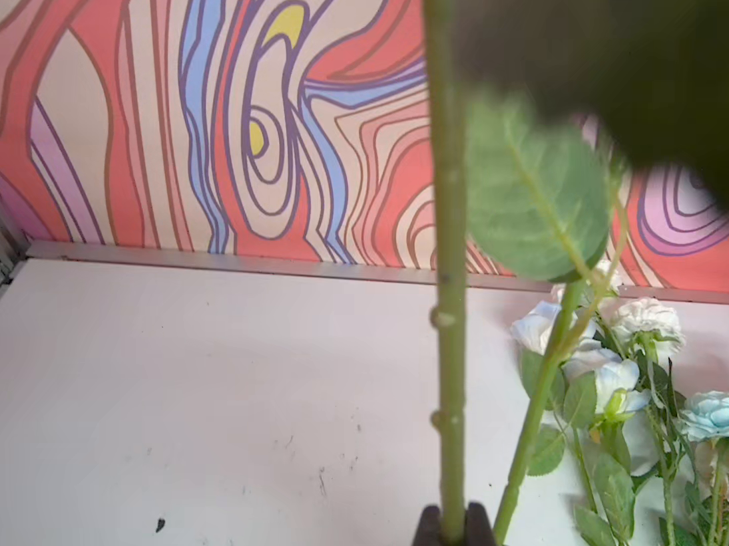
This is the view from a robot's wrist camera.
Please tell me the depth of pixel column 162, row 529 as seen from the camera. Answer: 35.4cm
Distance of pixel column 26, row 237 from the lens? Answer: 55.7cm
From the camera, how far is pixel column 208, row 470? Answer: 38.0cm
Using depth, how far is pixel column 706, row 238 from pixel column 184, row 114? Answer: 58.9cm
